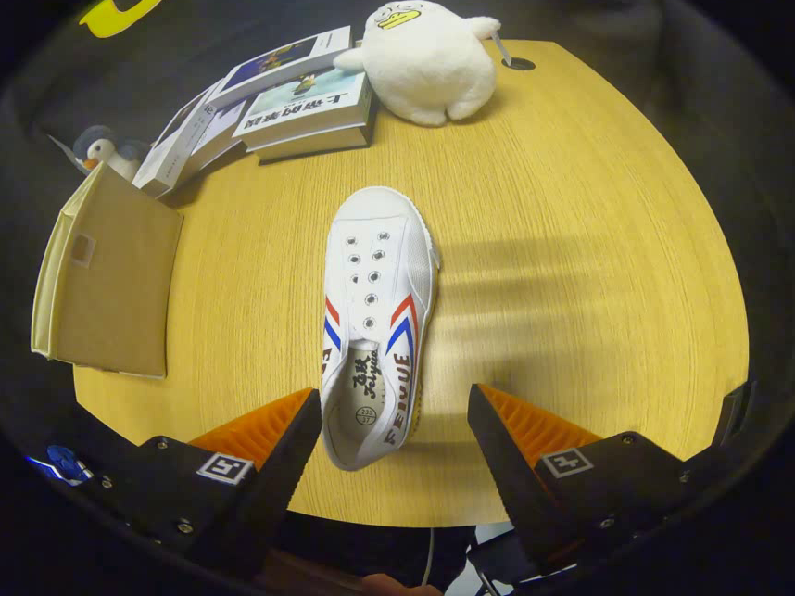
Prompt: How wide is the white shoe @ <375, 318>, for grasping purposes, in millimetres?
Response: Approximately 70 millimetres.

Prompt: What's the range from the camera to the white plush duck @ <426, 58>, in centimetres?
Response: I'd estimate 22.8 centimetres.

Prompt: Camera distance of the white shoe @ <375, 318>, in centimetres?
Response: Its depth is about 20.0 centimetres.

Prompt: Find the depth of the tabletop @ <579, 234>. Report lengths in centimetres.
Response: Roughly 23.6 centimetres.

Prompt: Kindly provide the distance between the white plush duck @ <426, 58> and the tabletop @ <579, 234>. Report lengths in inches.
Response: 9.7 inches or so.

